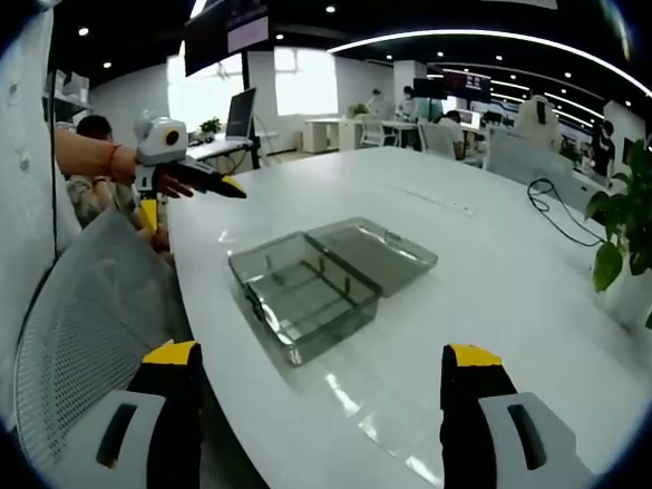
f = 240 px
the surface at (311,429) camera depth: 152 mm
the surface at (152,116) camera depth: 230 mm
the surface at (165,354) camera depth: 82 mm
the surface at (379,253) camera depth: 326 mm
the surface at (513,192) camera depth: 634 mm
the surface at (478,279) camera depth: 296 mm
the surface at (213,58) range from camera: 715 mm
